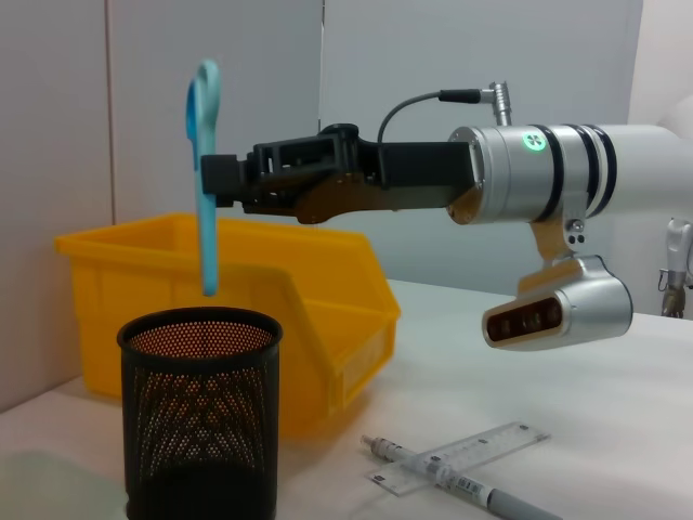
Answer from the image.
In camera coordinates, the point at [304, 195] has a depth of 35 centimetres.
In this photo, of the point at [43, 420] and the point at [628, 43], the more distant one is the point at [628, 43].
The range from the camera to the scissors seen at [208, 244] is 36 centimetres.
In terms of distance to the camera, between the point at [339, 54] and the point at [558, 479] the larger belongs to the point at [339, 54].
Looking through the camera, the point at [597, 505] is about 38 centimetres away.
